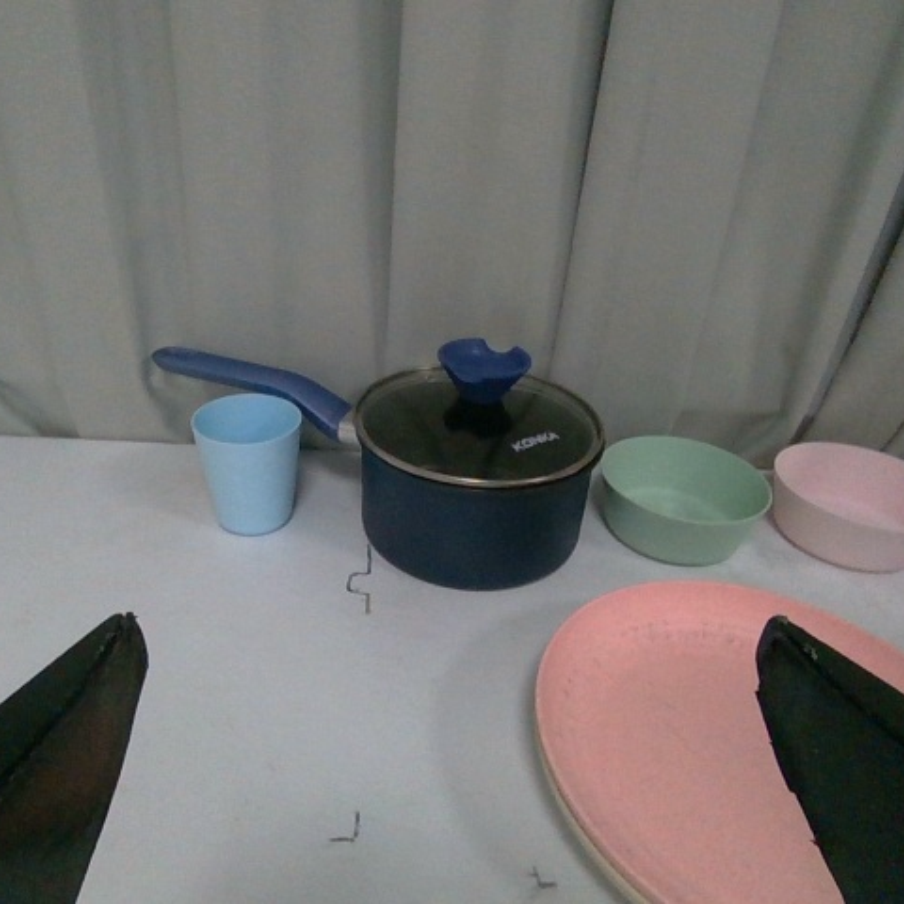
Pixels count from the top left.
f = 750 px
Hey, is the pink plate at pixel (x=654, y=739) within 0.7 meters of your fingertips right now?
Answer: yes
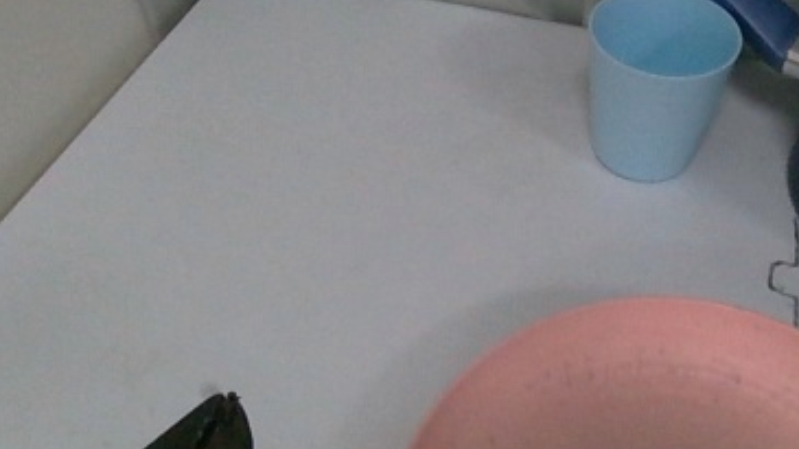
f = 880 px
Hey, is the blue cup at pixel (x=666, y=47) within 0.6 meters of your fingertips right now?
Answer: yes
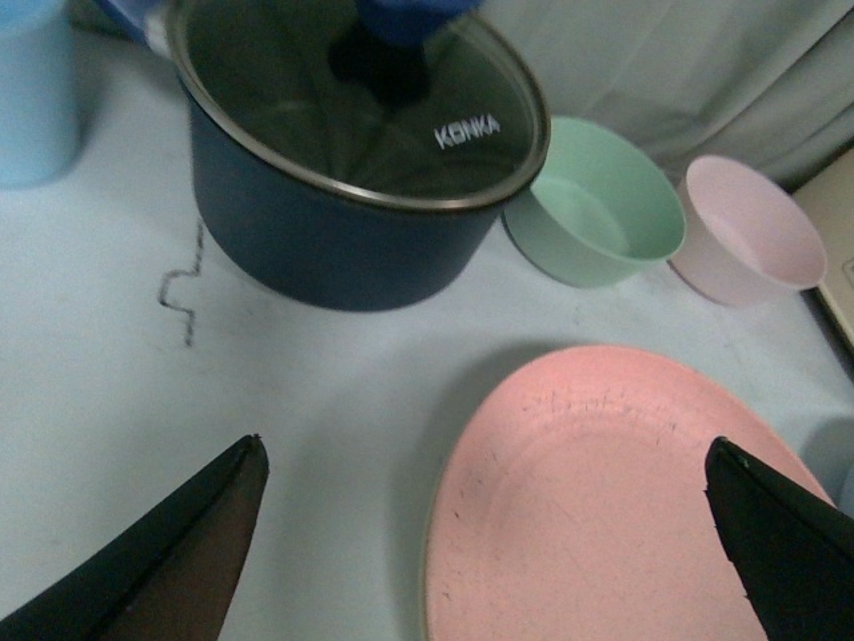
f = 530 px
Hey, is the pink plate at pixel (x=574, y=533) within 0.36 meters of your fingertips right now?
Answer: yes
